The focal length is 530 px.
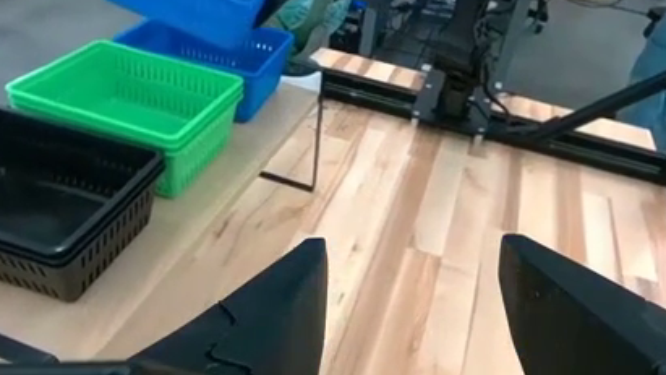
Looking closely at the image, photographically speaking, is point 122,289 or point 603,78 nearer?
point 122,289

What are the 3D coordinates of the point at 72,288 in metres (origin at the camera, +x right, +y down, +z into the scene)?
(-0.161, 0.062, 0.337)

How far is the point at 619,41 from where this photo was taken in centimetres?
318.9

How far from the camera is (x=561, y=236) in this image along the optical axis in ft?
2.211

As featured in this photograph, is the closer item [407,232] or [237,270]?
[237,270]

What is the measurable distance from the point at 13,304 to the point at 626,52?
11.401ft

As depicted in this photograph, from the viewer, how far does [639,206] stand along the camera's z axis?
0.739 metres

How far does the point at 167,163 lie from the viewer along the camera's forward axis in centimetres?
40.3

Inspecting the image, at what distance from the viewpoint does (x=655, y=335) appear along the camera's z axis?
0.205 ft

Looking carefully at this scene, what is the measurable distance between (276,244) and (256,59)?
0.210m

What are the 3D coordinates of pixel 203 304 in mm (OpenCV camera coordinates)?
(-129, 117, 541)

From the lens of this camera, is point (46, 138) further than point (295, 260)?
Yes

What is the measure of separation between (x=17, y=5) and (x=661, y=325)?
10.597 ft

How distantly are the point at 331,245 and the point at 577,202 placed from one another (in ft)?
1.227

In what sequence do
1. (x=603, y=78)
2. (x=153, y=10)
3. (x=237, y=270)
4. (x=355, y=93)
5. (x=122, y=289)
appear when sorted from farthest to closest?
(x=603, y=78), (x=355, y=93), (x=237, y=270), (x=153, y=10), (x=122, y=289)

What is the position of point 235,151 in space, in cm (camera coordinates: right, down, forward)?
(-9.0, -3.4, 49.9)

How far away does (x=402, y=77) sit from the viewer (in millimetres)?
950

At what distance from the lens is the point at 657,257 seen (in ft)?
2.157

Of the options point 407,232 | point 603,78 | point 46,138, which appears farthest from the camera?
point 603,78

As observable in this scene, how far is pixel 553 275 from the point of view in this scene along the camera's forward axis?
0.272ft

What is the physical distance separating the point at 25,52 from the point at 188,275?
223.3 centimetres

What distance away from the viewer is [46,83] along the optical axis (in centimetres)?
44.2

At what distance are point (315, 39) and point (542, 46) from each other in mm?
2672
